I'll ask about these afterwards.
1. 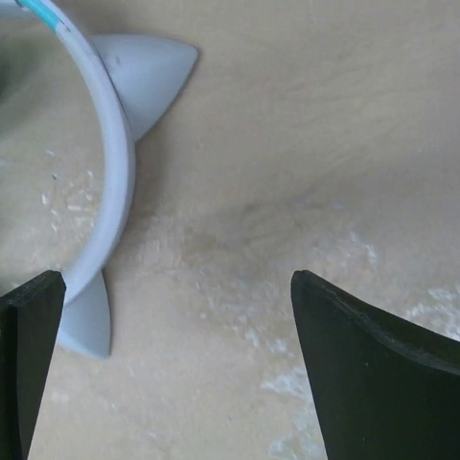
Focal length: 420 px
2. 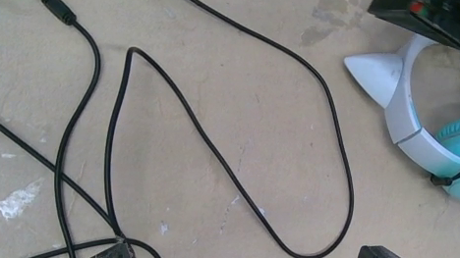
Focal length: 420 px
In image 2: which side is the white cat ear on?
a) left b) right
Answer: b
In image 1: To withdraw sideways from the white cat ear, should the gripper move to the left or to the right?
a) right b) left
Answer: a
